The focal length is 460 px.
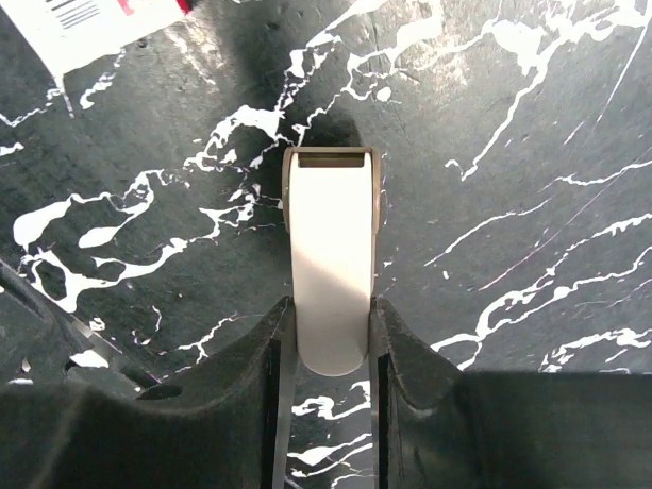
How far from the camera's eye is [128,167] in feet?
0.506

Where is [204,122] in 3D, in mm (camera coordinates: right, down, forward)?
(-38, -38, 148)

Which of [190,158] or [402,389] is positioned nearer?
[402,389]

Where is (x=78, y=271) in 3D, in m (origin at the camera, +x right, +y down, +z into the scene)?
(-0.091, 0.010, 0.175)

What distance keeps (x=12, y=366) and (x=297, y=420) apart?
0.420 ft

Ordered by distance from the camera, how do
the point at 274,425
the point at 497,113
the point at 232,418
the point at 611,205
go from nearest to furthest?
the point at 232,418, the point at 274,425, the point at 497,113, the point at 611,205

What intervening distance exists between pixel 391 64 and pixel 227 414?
115mm

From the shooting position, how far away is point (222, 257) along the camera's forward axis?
0.176 metres

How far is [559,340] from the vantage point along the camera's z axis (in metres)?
0.217

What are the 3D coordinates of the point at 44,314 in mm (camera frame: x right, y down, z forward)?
(-110, 27, 187)

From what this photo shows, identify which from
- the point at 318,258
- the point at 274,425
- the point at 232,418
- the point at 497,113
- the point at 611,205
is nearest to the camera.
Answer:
the point at 232,418

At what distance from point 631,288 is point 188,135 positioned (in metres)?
0.198

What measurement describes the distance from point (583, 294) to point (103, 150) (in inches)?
7.91

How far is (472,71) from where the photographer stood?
144 mm

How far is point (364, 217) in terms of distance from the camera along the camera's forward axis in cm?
12.4

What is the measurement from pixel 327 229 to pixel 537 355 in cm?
15.5

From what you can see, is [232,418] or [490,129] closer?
[232,418]

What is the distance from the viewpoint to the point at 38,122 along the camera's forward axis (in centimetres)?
14.5

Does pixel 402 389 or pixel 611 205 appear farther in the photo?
pixel 611 205

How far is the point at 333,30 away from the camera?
0.443 feet

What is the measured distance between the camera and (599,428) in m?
0.030

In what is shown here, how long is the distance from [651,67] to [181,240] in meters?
0.172

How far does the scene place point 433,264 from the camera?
18.5 cm
